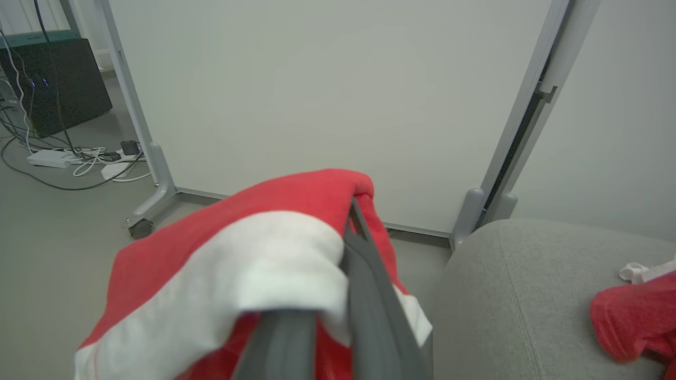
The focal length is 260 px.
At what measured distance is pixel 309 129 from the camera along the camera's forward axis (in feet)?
2.15

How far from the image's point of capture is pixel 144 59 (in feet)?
2.11

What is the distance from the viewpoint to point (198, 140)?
0.75 metres

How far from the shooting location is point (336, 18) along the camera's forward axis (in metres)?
0.51

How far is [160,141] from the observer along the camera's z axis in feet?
2.57

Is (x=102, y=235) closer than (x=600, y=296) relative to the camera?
No

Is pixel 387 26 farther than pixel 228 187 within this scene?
No

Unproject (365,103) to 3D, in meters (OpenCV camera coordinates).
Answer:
(0.067, -0.195, 0.589)

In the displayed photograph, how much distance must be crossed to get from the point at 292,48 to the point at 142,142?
1.914 ft

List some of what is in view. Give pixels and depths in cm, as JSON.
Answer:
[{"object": "grey seat", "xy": [507, 295], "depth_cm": 29.6}]

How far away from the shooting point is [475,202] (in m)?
0.66

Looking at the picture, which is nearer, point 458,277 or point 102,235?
point 458,277

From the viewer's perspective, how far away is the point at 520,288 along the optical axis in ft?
0.95

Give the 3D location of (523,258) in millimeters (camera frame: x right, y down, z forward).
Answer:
(243, 91, 324)

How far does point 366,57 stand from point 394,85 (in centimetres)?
8.3

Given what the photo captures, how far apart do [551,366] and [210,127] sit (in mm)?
806

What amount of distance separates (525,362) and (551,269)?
125 millimetres

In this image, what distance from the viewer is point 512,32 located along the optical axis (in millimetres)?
458
